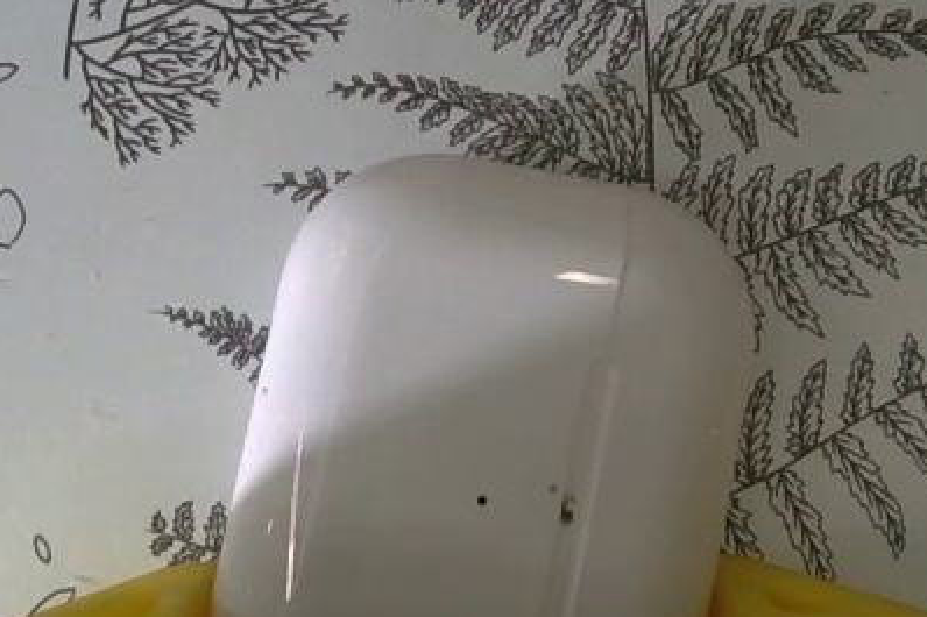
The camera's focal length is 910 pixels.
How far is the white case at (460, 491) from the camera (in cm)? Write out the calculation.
Physical span: about 4.3 cm
Edge pixels: (243, 452), (719, 539)
Apparent span = sqrt((719 - 243)^2 + (539 - 452)^2) = 484 px
Depth = focal length * physical span / apparent span = 910 * 4.3 / 484 = 8.1 cm
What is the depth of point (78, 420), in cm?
9.7
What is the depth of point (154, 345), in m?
0.10
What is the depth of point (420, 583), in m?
0.08
